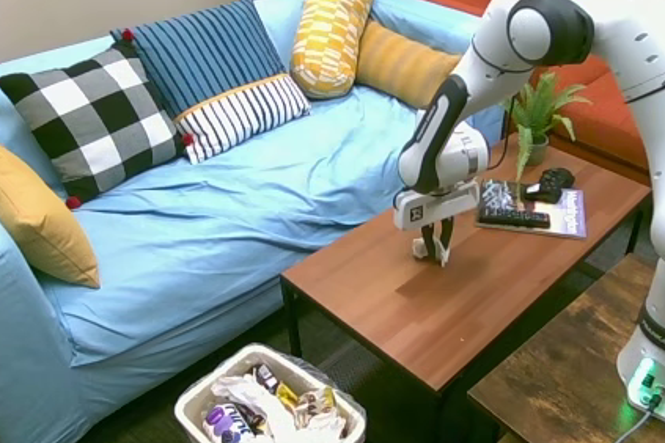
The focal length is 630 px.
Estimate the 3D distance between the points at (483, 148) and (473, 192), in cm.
19.8
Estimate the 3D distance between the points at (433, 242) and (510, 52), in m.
0.52
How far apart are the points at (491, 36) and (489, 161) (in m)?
0.28
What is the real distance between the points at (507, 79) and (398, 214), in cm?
40.7
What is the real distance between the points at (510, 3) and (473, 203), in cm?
53.2
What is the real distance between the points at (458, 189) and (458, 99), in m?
0.33
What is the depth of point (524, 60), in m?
0.95
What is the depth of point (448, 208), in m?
1.32
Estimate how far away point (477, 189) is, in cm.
133.9
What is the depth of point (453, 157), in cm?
112.9
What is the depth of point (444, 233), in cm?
137.0
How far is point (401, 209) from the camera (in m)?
1.26
